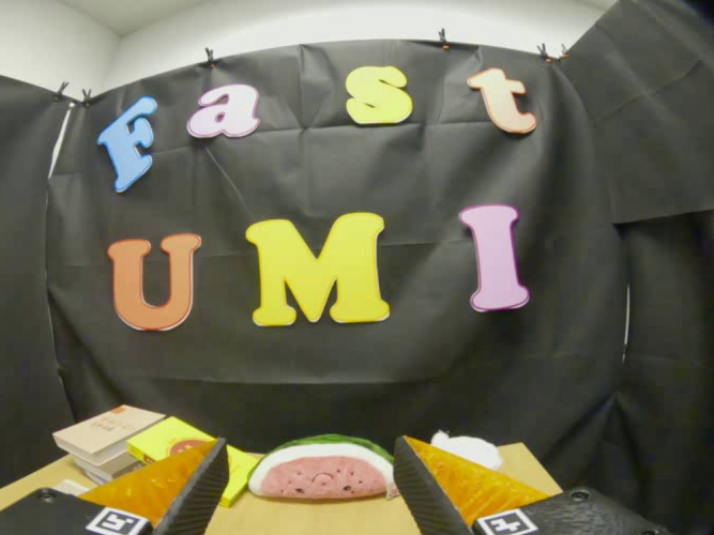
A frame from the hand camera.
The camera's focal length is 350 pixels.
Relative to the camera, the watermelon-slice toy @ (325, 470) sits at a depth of 52.2 centimetres.
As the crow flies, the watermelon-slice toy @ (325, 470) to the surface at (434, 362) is 42.5 centimetres.
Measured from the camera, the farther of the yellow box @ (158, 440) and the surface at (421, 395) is the surface at (421, 395).
